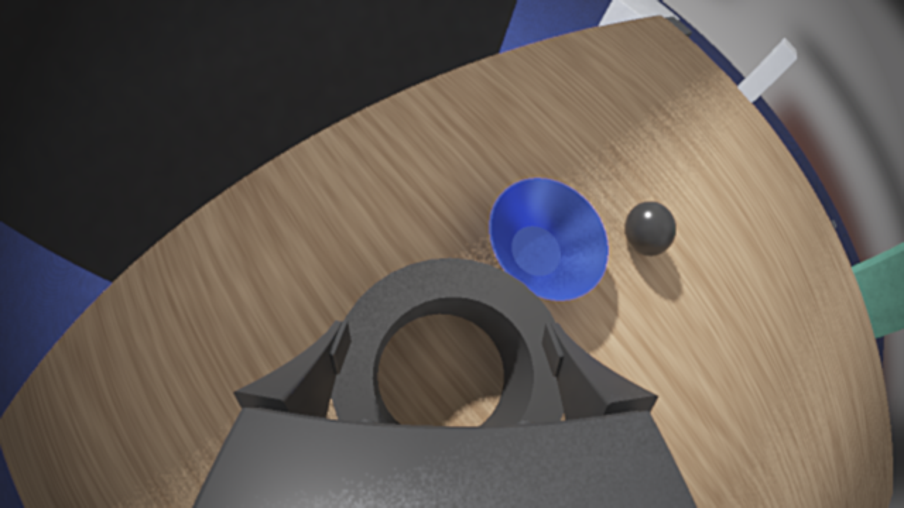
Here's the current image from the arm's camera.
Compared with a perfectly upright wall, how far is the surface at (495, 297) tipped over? approx. 89°
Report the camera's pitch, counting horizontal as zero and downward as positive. approx. 68°
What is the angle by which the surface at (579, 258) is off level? approx. 50°
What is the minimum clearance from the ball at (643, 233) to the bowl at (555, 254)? approx. 1.3 inches
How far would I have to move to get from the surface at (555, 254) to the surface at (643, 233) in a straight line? approx. 2.7 inches
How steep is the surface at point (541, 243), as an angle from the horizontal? approx. 0°
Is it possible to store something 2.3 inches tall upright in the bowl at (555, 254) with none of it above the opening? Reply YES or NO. NO
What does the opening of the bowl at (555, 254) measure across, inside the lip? approx. 3.1 inches
